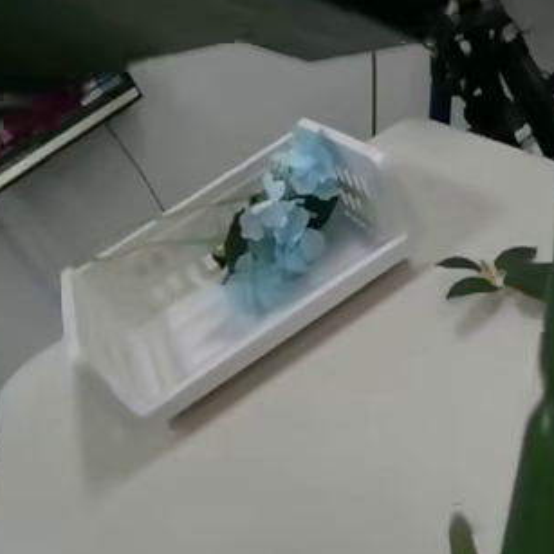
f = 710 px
**Question:** Depth to the blue flower near column 307, row 163, please. I need it in m.
**Answer:** 0.79

**Question:** Hey, how wide's the blue flower near column 307, row 163 in m?
**Answer:** 0.07

